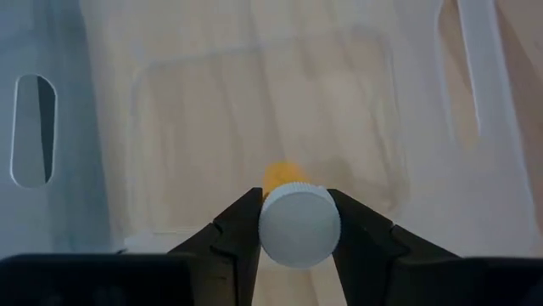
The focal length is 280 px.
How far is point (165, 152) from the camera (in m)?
0.189
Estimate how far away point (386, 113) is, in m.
0.161
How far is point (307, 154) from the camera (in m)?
0.168
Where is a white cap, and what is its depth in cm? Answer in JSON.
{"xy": [299, 227], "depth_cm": 8.5}
